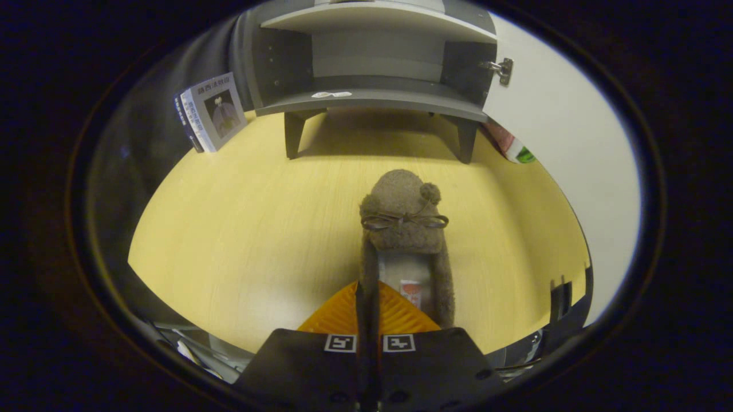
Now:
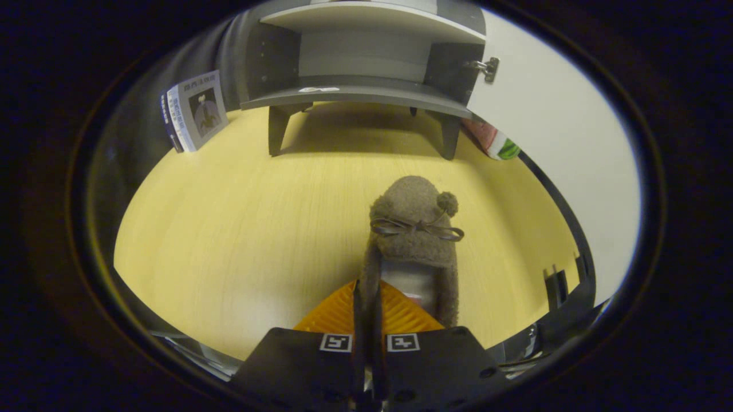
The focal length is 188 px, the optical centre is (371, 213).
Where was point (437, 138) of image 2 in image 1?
[454, 142]
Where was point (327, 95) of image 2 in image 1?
[339, 101]
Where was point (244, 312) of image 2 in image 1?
[257, 306]
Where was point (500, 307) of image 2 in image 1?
[502, 315]
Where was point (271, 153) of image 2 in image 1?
[289, 156]
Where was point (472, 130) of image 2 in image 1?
[491, 132]
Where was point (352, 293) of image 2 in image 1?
[354, 294]
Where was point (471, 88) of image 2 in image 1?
[486, 90]
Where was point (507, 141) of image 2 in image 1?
[522, 143]
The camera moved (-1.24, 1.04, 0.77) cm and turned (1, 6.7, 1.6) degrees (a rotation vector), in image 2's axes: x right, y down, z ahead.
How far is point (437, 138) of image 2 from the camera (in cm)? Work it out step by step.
Same point in image 1: (454, 142)
Lens distortion: too large to triangulate
Depth by eye ≈ 39.2 cm
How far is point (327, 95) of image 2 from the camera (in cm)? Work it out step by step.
Same point in image 1: (339, 101)
Lens distortion: too large to triangulate
Depth by eye ≈ 19.6 cm
